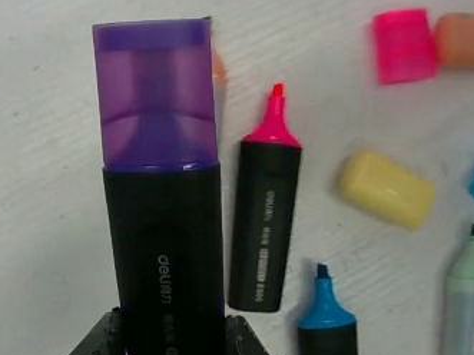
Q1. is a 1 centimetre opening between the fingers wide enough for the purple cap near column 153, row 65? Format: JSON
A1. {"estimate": false}

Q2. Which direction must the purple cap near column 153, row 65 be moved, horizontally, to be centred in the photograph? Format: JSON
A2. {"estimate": "right"}

